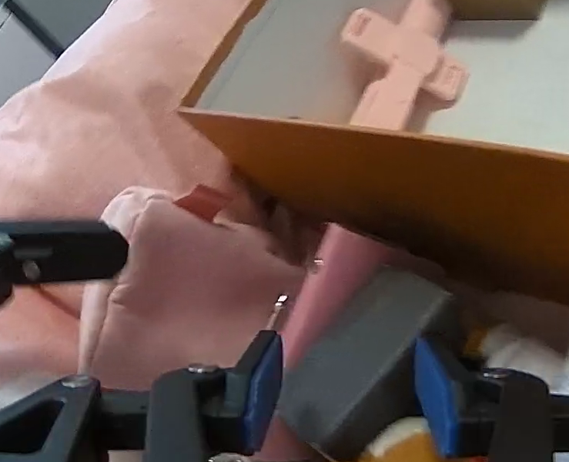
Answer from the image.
Input: depth of the spot at x=542, y=405
Tell me briefly.
Output: The range from the camera to the spot at x=542, y=405 is 8 centimeters.
Input: What depth would a depth sensor at the camera report for the spot at x=265, y=149? Tell me briefly.
Output: From the lens, the spot at x=265, y=149 is about 25 centimeters away.
Input: What's the distance to the spot at x=211, y=204 from the camera position? Tell me briefly.
Output: The depth of the spot at x=211, y=204 is 25 centimeters.
Input: Range to the spot at x=279, y=291? Tell me briefly.
Output: The spot at x=279, y=291 appears at a camera distance of 28 centimeters.
